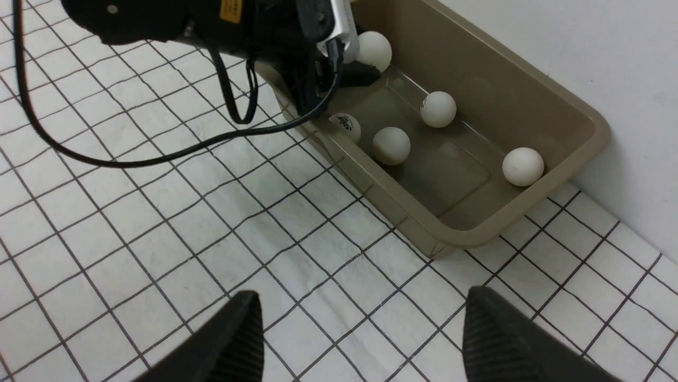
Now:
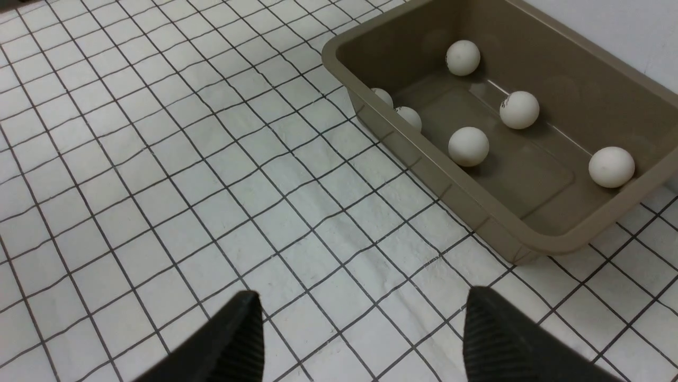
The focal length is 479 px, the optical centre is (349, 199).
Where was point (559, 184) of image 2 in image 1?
[474, 180]
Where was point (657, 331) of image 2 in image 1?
[562, 317]
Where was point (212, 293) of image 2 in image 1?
[123, 299]
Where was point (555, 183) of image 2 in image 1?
[470, 180]
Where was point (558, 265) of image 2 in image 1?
[472, 258]
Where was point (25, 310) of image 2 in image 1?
out of view
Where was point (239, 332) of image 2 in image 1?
on the gripper
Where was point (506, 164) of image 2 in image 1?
[425, 162]
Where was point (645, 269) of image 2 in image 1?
[551, 259]
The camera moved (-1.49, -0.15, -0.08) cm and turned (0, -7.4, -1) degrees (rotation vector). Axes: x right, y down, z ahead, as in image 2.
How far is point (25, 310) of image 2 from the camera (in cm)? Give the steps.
Match in image 1: out of view, so can't triangulate
Estimated depth ≈ 41.4 cm
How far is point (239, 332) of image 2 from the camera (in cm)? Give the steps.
Match in image 1: it moves with the camera, so can't triangulate
Estimated depth ≈ 9.6 cm
